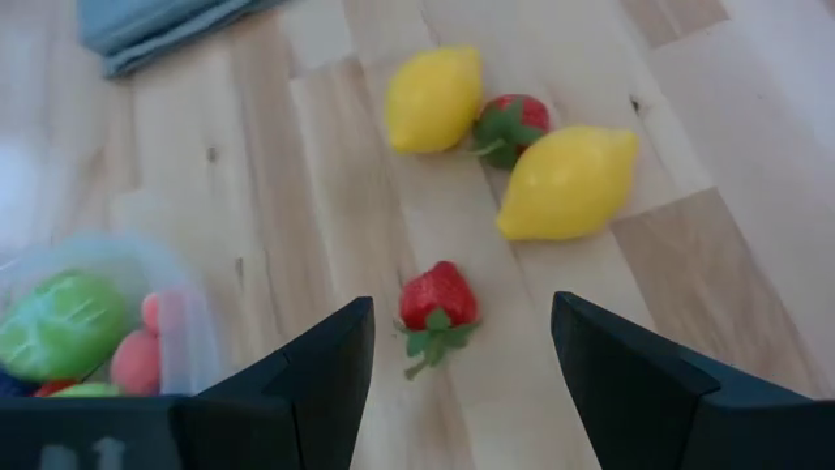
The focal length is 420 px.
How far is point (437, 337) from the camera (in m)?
0.17
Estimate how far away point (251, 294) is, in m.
0.22
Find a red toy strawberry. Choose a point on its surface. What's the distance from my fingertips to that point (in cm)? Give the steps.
Where the fingertips would meet: pixel (461, 313), depth: about 11.0 cm
Red toy strawberry: pixel (514, 122), depth: about 17.7 cm
Forward = object depth - fingertip depth = 17.7 - 11.0 = 6.7 cm
Right of the fingertips: about 2.9 cm
Down from the fingertips: about -6.8 cm
Total distance = sqrt(forward^2 + right^2 + down^2) = sqrt(6.7^2 + 2.9^2 + (-6.8)^2) = 10.0 cm
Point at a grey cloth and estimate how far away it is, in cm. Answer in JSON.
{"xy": [135, 30], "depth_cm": 27.5}
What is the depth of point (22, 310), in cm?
19.0
